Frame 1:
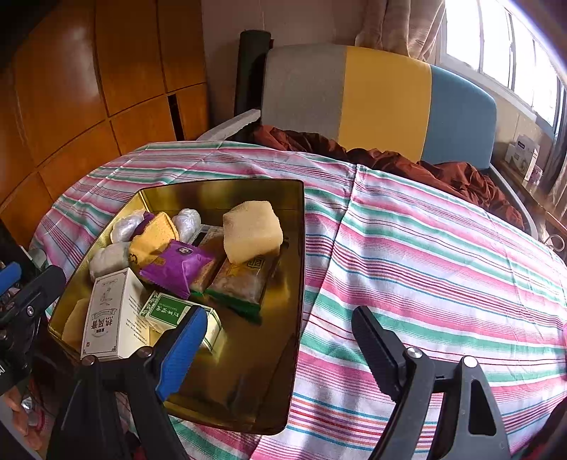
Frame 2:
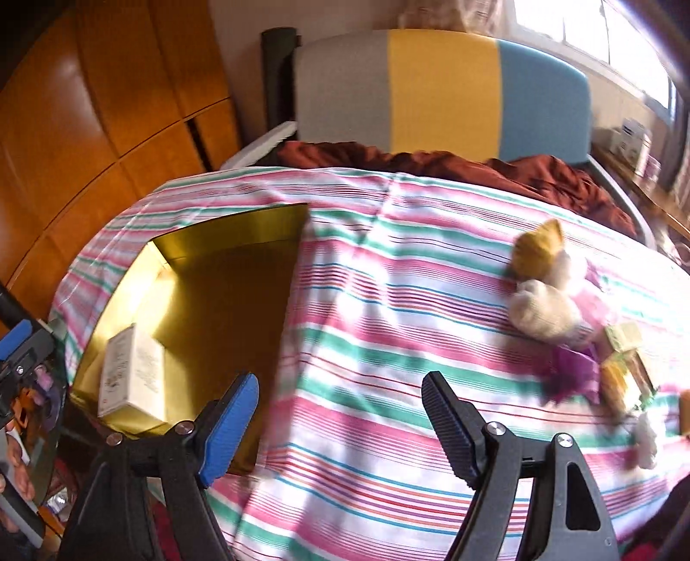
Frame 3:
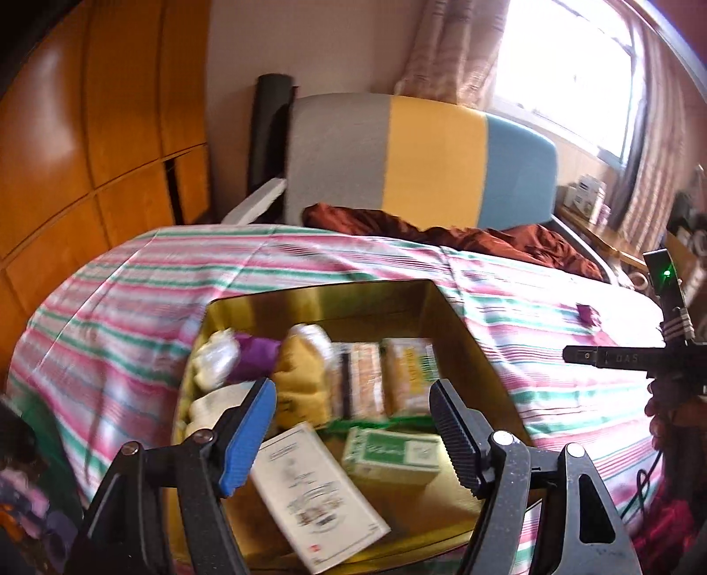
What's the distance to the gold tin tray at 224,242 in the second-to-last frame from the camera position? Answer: 34.0 cm.
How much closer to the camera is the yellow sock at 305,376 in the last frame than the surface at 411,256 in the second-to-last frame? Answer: 8.0 cm.
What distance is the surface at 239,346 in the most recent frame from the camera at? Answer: 26.6 cm.
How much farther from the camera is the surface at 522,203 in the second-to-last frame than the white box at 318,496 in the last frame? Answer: 20.1 cm.
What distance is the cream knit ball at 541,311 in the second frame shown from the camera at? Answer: 18.0 cm.
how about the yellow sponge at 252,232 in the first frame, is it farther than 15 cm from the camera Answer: Yes.
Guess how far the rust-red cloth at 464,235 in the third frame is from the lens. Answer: 51.8 cm.
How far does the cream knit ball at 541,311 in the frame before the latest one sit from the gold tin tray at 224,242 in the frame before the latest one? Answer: 38.2 cm.
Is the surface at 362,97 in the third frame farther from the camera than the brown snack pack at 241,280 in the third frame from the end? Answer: Yes.
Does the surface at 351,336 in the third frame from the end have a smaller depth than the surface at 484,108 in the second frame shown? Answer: Yes.
